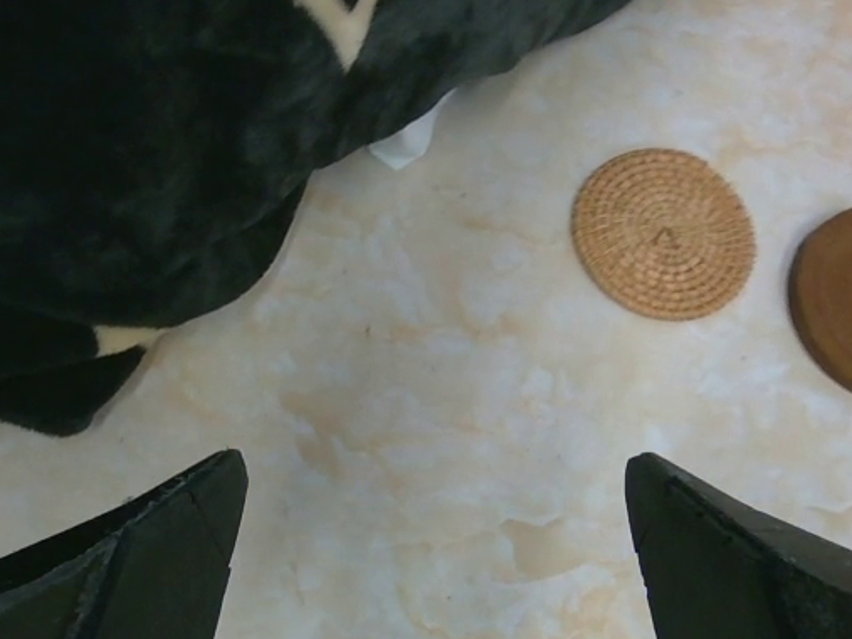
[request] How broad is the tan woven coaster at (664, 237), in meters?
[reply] 0.098 m
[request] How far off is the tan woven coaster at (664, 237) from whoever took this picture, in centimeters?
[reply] 34.6 cm
